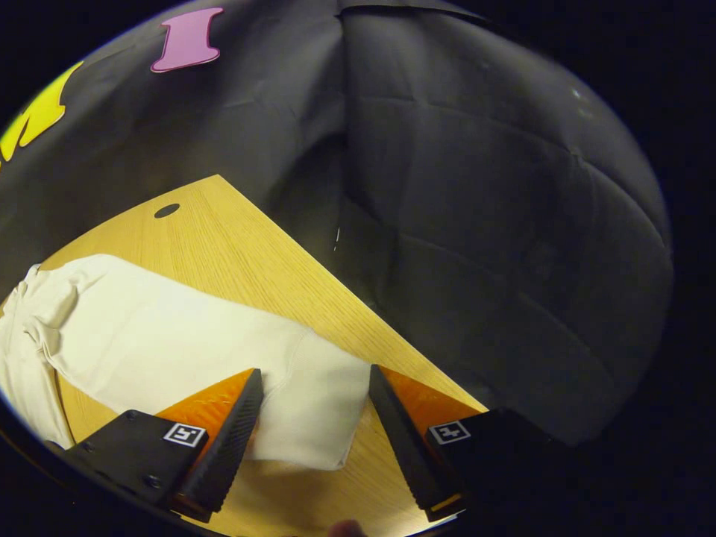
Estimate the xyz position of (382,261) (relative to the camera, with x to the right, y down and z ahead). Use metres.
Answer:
(0.071, -0.023, 0.691)

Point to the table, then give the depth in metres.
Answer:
[256, 253], 0.224 metres

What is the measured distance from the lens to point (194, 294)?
177mm

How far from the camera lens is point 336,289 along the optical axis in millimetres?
196

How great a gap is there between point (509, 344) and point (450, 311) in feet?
0.646

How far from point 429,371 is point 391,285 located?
0.567 meters

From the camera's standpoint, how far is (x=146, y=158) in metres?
0.315

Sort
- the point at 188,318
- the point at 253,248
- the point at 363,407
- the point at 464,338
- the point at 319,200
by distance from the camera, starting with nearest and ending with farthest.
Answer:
1. the point at 363,407
2. the point at 188,318
3. the point at 253,248
4. the point at 464,338
5. the point at 319,200

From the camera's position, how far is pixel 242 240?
243 mm

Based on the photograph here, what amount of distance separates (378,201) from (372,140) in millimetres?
180

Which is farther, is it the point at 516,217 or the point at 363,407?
the point at 516,217

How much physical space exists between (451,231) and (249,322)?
44.9 cm

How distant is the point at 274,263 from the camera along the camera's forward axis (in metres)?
0.214

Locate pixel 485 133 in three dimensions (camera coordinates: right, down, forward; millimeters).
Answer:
(246, -273, 319)

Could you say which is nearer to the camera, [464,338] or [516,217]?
[516,217]

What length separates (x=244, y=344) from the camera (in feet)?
0.482

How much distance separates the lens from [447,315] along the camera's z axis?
1.953 ft

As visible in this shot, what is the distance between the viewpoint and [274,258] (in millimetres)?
220
